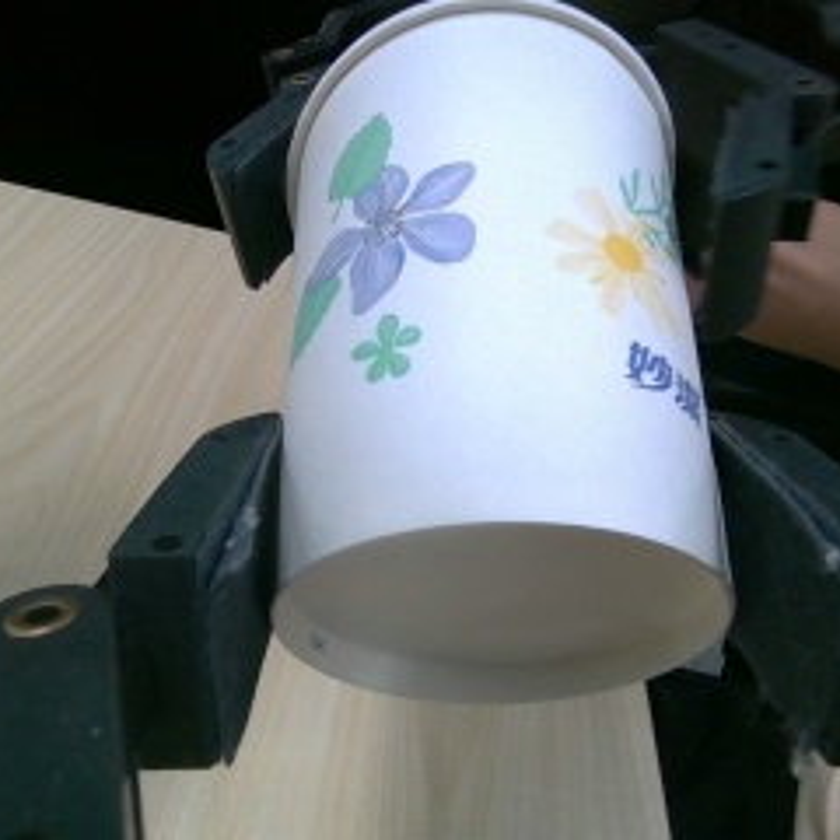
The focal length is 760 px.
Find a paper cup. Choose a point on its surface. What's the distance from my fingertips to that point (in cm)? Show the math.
Where the fingertips would meet: pixel (485, 470), depth ≈ 11.4 cm
Paper cup: pixel (505, 572), depth ≈ 7.2 cm
Forward = object depth − fingertip depth = 7.2 − 11.4 = -4.2 cm
Right of the fingertips ≈ -0.2 cm
Down from the fingertips ≈ 0.7 cm
Straight-line distance = √(forward² + right² + down²) = √((-4.2)² + (-0.2)² + 0.7²) = 4.3 cm
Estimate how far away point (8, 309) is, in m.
0.38
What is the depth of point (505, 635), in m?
0.09
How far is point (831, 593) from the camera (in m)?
0.07
